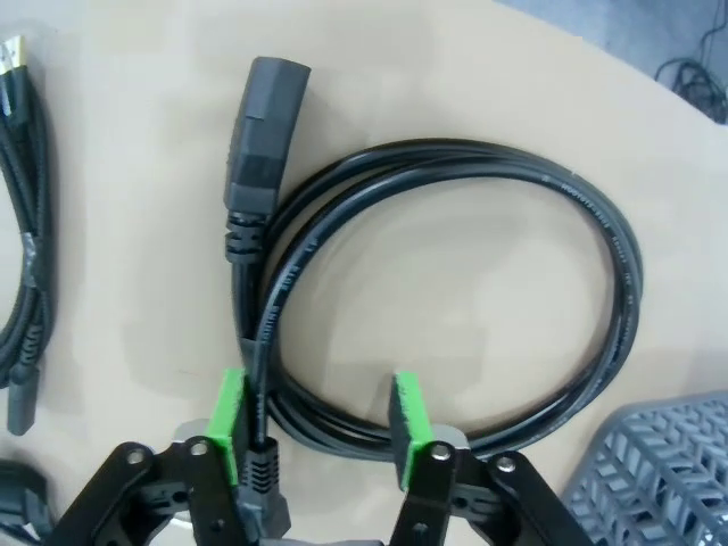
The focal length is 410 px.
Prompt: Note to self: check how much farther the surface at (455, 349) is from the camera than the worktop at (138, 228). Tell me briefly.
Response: I'd say 1.2 inches.

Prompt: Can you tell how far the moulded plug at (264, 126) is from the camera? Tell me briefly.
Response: Depth: 4.5 inches.

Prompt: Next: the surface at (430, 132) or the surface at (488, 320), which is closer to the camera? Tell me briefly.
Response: Going with the surface at (430, 132).

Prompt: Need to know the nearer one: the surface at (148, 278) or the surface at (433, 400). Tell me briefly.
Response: The closer one is the surface at (148, 278).

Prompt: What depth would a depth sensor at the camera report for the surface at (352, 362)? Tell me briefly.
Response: 6.2 inches, roughly.

